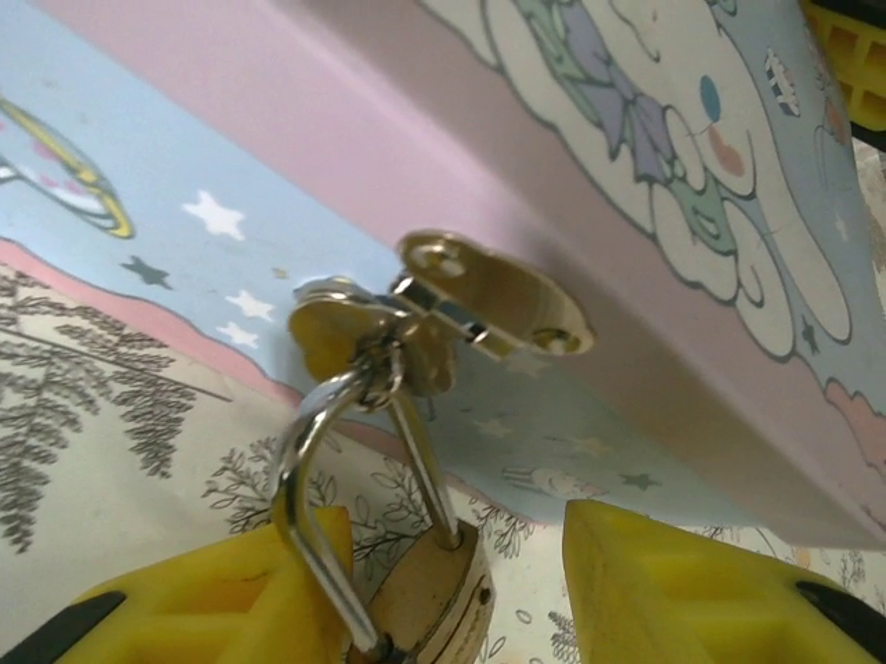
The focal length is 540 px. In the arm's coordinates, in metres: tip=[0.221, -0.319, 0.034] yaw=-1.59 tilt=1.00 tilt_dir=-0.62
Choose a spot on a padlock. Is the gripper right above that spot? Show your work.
Padlock: at (440, 598)
Spot straight below the gripper: (425, 529)
Error right in the image ≈ -0.001 m
Error up in the image ≈ -0.011 m
Image right, in the arm's axes = (cos(yaw), sin(yaw)) = (cos(-1.59), sin(-1.59)) = (-0.019, -1.000)
Image up, in the arm's axes = (-sin(yaw), cos(yaw)) = (1.000, -0.019)
Move = error right · image right + error up · image up = -0.001 · (-0.019, -1.000) + (-0.011) · (1.000, -0.019) = (-0.011, 0.001) m
Target = tip + move = (0.221, -0.319) + (-0.011, 0.001) = (0.210, -0.318) m
Distance to move = √((-0.011)² + 0.001²) = 0.011 m
Lined up (within 0.02 m)? 0.011 < 0.02, so yes
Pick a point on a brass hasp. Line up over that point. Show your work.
Brass hasp: at (499, 298)
Spot straight below the gripper: (425, 529)
Error right in the image ≈ -0.029 m (measured parallel to the ground, though from here the point appears right of the landing spot)
Error up in the image ≈ 0.023 m
Image right, in the arm's axes = (cos(yaw), sin(yaw)) = (cos(-1.59), sin(-1.59)) = (-0.019, -1.000)
Image up, in the arm's axes = (-sin(yaw), cos(yaw)) = (1.000, -0.019)
Move = error right · image right + error up · image up = -0.029 · (-0.019, -1.000) + 0.023 · (1.000, -0.019) = (0.024, 0.029) m
Target = tip + move = (0.221, -0.319) + (0.024, 0.029) = (0.245, -0.290) m
Distance to move = √(0.024² + 0.029²) = 0.038 m
Lined up to begin with (within 0.02 m)? 0.038 ≥ 0.02, so no
